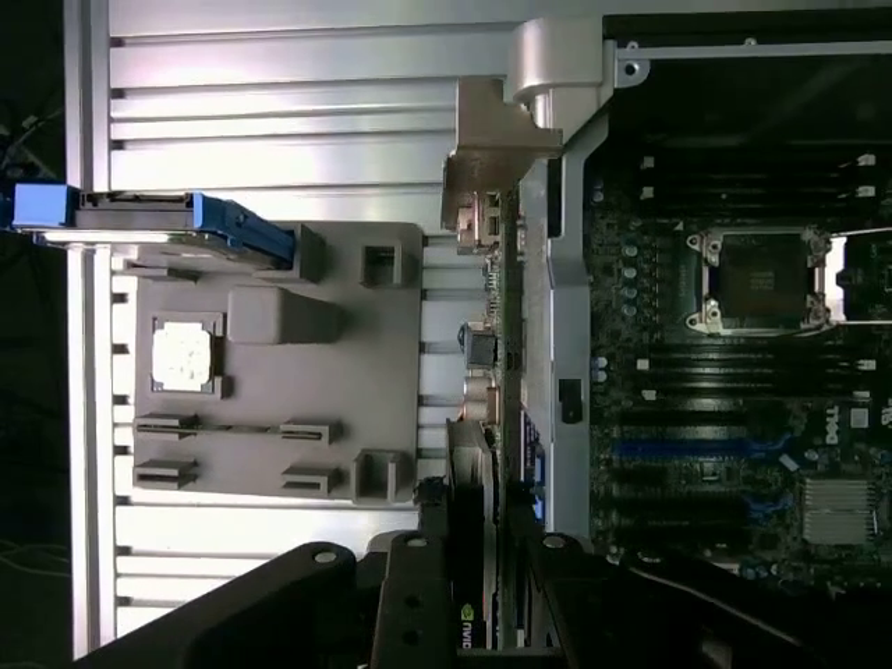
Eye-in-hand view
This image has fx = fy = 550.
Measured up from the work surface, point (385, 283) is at 0.8 inches.
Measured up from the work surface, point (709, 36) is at 6.3 inches.
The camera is 15.9 inches above the work surface.
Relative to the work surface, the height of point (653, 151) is 0.6 inches.
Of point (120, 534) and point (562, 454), point (562, 454) is higher.
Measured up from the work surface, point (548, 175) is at 5.8 inches.
